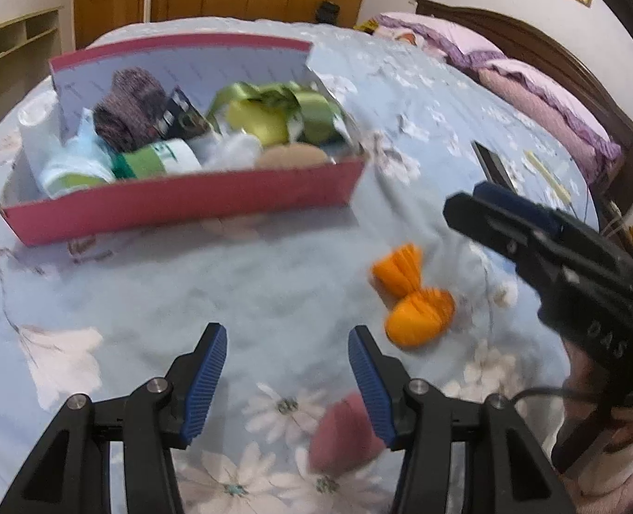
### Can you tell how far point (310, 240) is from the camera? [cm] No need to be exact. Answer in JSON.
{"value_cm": 20}

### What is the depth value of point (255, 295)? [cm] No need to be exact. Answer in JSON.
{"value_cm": 17}

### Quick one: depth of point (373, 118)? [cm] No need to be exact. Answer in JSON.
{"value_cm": 30}

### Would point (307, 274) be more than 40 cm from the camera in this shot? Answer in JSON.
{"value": false}

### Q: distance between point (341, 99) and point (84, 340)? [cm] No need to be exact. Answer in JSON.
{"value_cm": 38}

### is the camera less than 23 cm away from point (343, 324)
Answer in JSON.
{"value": true}

